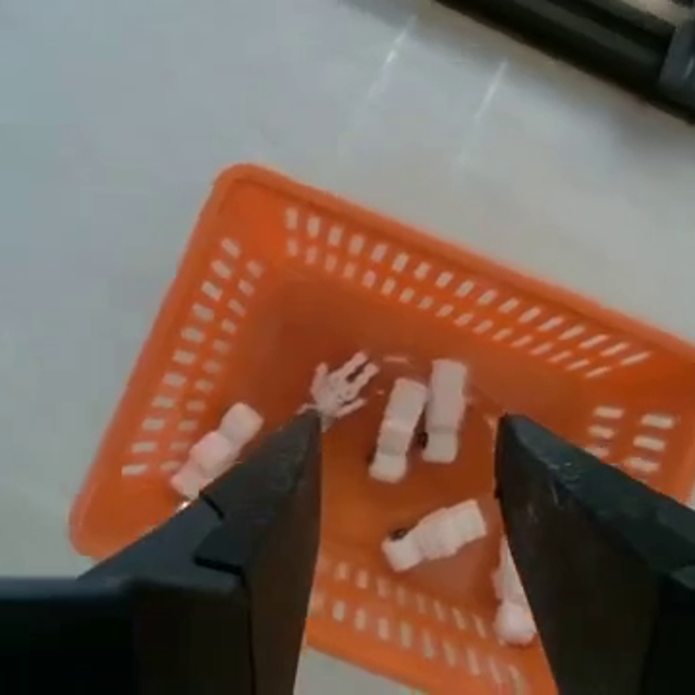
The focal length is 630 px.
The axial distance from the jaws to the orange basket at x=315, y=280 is 12 cm.
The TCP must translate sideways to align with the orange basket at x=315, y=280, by 3 cm to the left.
